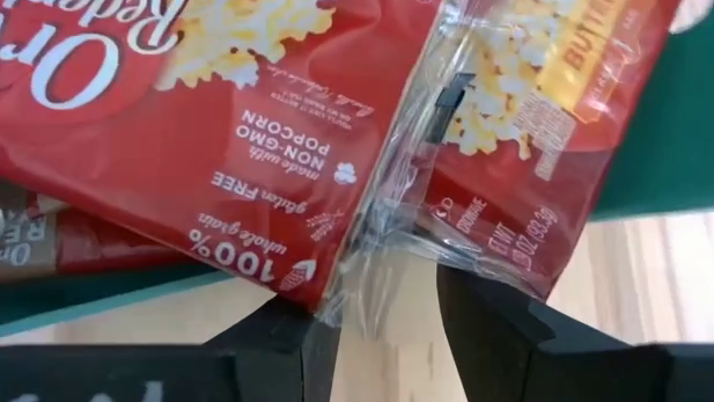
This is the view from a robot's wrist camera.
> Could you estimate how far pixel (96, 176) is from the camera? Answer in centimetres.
6.9 cm
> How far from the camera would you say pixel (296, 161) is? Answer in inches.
2.8 in
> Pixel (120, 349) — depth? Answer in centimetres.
3.5 cm
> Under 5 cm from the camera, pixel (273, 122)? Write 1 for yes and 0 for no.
0
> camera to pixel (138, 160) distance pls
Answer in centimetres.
7.0 cm
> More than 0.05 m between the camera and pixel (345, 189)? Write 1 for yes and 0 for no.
1
